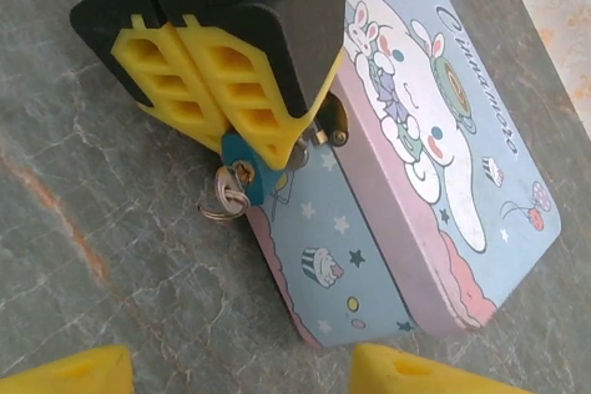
For horizontal centring in the image, the pastel blue-and-pink square tin @ <435, 163> has to move to the left.
The horizontal direction the padlock @ <243, 177> must move in the image to reach the pastel blue-and-pink square tin @ <435, 163> is right.
